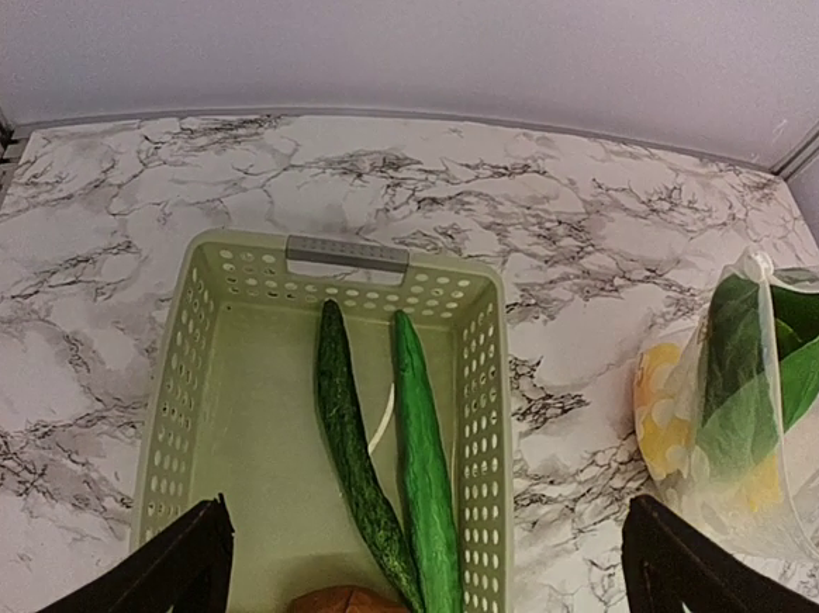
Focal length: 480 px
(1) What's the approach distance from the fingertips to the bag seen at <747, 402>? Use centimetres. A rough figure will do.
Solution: ~10 cm
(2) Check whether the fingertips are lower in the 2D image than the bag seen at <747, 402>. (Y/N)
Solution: Y
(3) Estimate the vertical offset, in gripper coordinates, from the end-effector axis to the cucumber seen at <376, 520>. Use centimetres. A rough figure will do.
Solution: down 17 cm
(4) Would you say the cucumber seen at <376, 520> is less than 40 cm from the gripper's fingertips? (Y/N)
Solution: Y
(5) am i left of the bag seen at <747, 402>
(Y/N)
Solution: Y
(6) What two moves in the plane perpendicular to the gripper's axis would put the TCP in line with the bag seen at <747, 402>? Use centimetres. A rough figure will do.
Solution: right 17 cm, down 6 cm
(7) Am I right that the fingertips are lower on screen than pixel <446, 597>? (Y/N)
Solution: N
